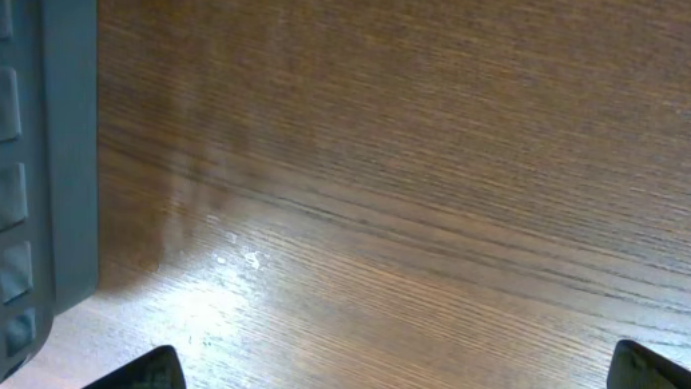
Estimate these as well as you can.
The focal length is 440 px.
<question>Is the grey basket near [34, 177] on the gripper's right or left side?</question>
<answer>left</answer>
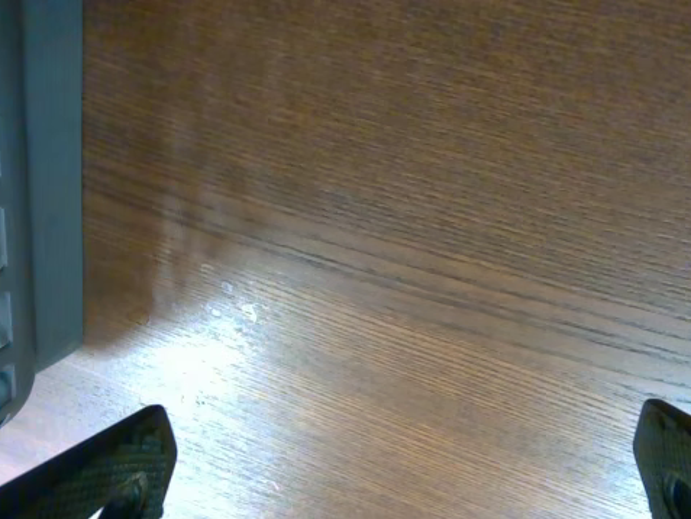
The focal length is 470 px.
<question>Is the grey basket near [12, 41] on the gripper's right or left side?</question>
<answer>left</answer>
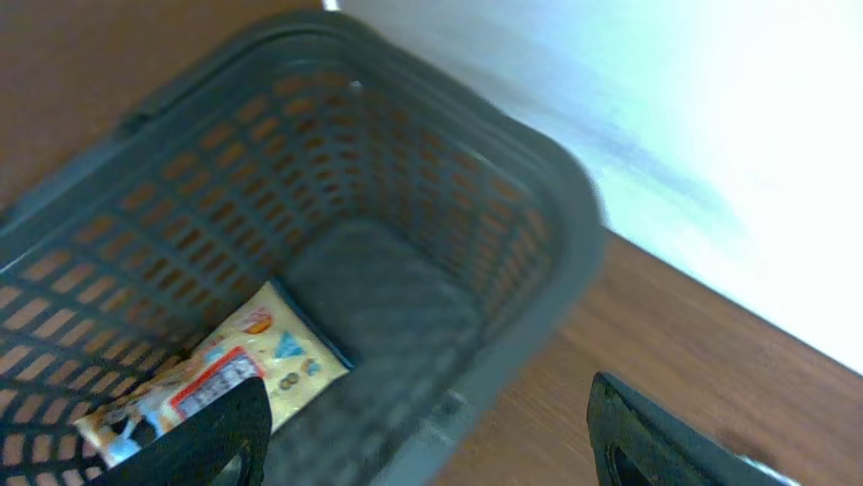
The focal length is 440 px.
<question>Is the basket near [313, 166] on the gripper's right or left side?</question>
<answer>left</answer>
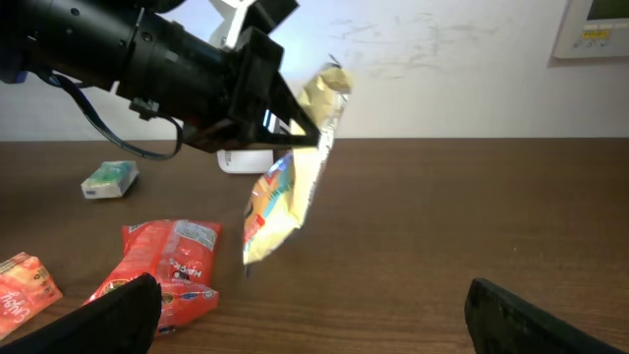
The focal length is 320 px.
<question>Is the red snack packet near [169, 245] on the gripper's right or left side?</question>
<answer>left</answer>
